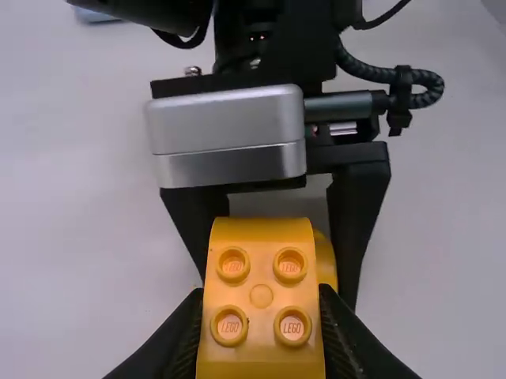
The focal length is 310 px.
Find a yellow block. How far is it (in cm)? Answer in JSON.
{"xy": [261, 333], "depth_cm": 7.8}
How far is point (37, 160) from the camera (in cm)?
25.5
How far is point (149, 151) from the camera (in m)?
0.251
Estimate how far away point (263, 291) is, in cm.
8.3
